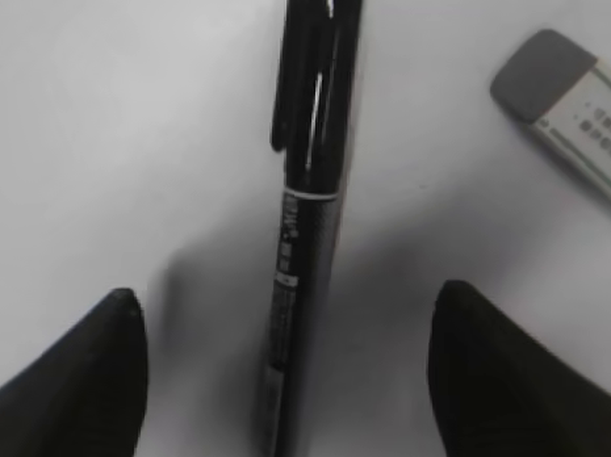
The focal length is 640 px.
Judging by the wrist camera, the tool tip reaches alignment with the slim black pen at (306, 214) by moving up.
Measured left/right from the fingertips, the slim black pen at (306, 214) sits 0.3 centimeters right.
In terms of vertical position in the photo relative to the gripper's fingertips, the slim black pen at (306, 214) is further up.
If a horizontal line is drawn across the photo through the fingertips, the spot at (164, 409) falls below it.
